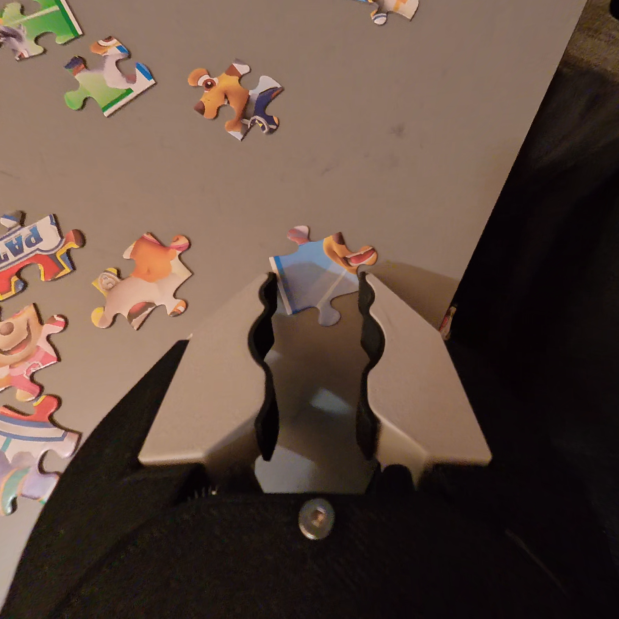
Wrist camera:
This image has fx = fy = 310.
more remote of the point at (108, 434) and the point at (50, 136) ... the point at (50, 136)
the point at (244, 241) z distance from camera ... 15.8 cm
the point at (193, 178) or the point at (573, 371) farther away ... the point at (193, 178)
